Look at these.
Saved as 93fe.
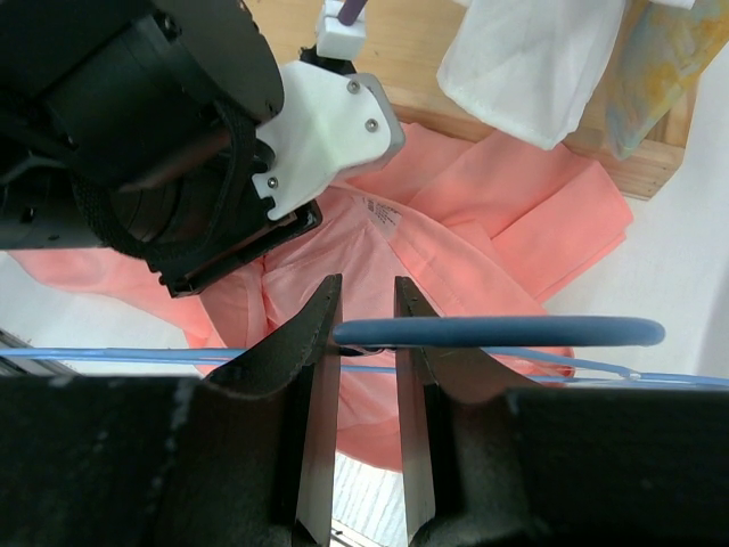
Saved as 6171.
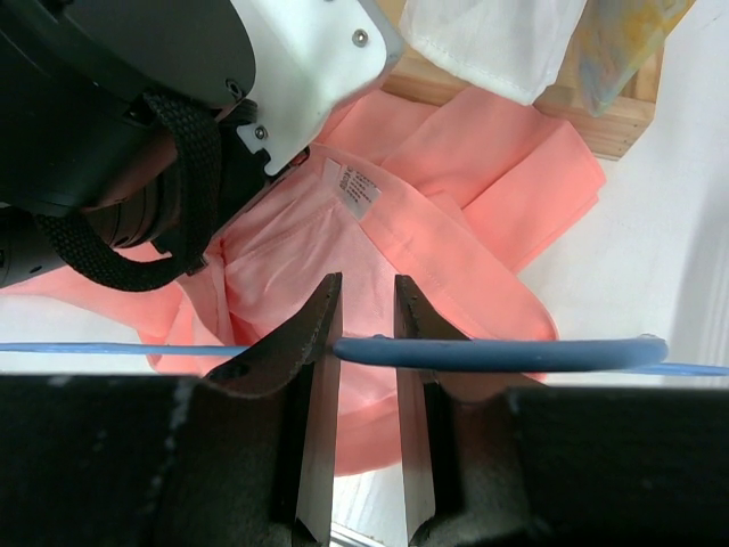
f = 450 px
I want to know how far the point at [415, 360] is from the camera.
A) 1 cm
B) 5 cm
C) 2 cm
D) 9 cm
D
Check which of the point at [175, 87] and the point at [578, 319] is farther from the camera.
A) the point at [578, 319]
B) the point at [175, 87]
A
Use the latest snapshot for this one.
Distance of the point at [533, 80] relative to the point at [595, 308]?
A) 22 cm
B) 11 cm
A
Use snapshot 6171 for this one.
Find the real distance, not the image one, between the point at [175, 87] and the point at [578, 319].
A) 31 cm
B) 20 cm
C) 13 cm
A
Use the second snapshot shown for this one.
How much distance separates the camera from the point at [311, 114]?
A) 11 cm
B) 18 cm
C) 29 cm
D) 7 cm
B
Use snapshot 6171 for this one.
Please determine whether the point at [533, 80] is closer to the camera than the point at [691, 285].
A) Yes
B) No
A
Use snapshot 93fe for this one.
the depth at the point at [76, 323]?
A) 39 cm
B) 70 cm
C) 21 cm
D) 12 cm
A
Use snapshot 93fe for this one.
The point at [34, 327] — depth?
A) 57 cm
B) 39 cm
B
